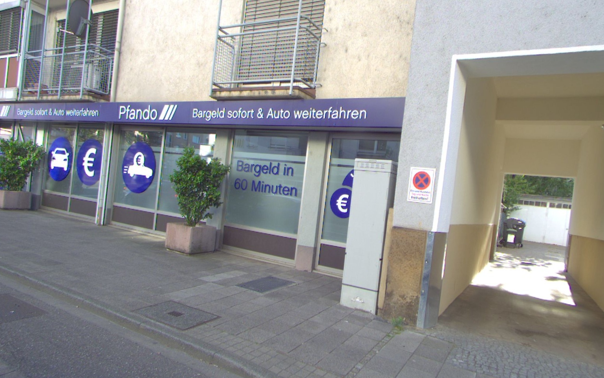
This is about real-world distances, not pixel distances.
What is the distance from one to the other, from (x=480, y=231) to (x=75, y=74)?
10.4 metres

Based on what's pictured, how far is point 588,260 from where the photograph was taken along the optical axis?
886 centimetres

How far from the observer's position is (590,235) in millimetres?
8453

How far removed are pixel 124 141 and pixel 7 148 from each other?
3682 mm

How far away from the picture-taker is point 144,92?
944 cm

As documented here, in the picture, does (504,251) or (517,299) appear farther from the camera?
(504,251)

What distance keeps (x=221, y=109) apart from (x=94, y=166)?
4865 millimetres

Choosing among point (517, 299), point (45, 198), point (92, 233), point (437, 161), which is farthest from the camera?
point (45, 198)

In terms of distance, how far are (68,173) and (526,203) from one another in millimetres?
32566

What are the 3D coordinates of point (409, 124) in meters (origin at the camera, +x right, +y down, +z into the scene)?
(1.31, -0.75, 4.70)

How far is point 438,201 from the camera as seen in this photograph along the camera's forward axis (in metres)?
4.47

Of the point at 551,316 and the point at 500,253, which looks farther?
the point at 500,253

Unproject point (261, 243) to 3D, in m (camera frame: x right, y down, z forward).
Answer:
(-0.77, 1.02, 7.49)

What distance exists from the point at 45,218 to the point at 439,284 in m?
10.0

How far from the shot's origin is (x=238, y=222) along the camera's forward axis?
8109 mm

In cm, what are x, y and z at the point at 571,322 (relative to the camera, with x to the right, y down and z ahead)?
(406, 192, 556)

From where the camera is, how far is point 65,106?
10.2 meters

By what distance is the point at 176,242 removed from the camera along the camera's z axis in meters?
7.33

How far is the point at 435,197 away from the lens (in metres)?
4.47

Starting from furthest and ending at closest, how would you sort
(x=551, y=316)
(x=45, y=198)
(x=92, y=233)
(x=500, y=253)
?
1. (x=500, y=253)
2. (x=45, y=198)
3. (x=92, y=233)
4. (x=551, y=316)

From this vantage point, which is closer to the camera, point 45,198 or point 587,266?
point 587,266

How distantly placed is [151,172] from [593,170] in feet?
35.2

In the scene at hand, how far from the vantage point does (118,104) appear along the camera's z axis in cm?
911
